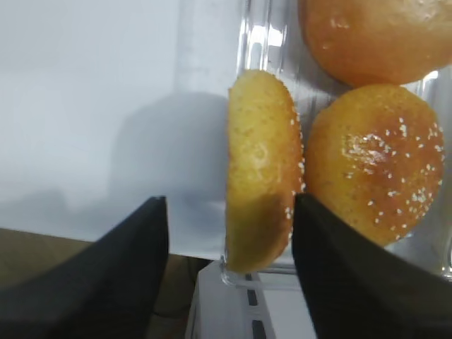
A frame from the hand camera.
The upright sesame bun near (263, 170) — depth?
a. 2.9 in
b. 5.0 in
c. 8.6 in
b
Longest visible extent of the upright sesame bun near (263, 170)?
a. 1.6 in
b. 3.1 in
b
